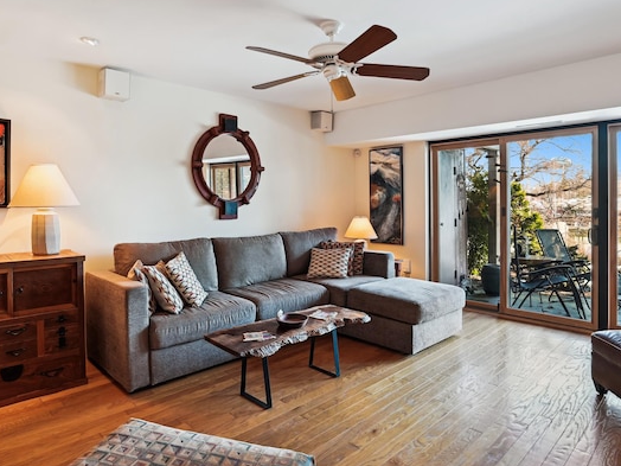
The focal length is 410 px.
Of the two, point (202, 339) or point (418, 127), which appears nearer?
point (202, 339)

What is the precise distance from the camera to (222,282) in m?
3.94

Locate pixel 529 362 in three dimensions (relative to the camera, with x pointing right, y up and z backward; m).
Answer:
(1.76, -1.04, -3.44)

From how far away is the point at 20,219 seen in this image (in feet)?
10.1

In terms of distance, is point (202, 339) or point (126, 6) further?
point (202, 339)

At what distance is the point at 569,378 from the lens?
312 centimetres

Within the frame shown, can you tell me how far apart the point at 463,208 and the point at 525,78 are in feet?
5.82

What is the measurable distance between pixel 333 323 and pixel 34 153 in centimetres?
264

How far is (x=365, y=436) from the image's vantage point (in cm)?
233

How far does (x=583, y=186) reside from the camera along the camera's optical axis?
427cm

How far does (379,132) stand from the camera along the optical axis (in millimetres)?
4934

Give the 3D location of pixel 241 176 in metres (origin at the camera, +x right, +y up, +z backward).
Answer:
(-0.77, 0.63, -4.54)

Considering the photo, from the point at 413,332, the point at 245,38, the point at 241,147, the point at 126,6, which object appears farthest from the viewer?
the point at 241,147

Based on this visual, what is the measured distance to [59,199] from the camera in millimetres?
2827

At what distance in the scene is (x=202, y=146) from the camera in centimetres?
414

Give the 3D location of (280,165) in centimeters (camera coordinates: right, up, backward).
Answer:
(-37, 82, -498)

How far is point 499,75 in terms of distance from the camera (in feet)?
12.8

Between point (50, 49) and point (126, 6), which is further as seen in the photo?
point (50, 49)

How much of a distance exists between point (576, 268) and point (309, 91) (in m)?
3.29

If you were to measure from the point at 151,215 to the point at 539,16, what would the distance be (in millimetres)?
3386

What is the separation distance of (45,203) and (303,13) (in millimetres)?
2133

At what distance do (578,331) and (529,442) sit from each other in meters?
2.48

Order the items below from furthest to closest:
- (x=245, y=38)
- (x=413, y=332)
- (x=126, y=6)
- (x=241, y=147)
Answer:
(x=241, y=147)
(x=413, y=332)
(x=245, y=38)
(x=126, y=6)
